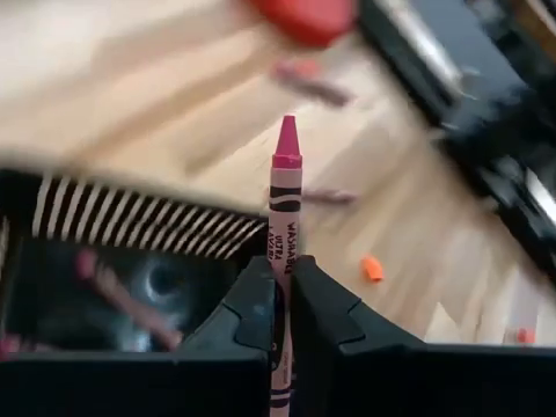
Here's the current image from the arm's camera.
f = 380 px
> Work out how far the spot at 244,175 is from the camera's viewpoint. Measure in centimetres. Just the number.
28.6
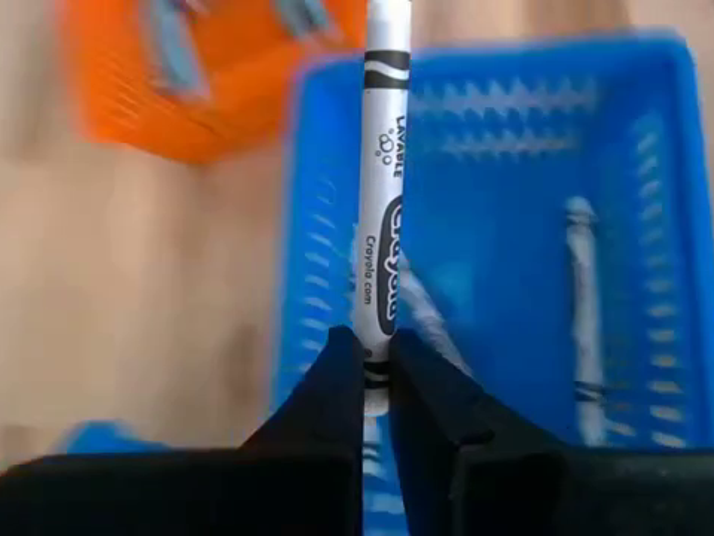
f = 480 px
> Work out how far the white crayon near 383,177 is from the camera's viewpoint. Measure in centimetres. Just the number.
9.3
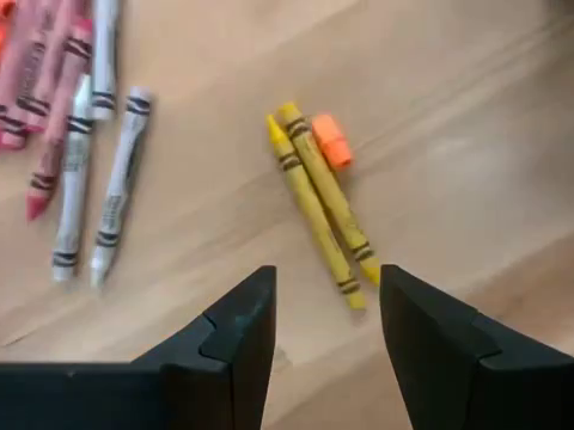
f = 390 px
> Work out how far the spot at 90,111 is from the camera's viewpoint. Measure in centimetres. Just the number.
16.9
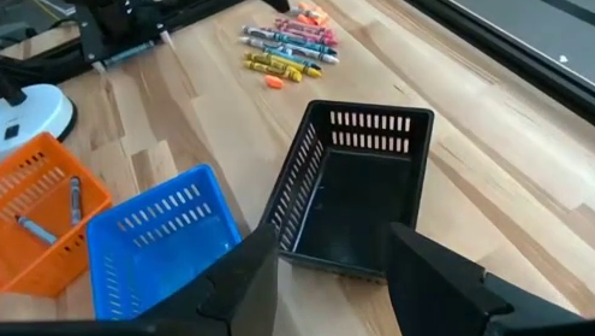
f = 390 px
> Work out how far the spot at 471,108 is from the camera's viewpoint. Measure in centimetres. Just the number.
39.3
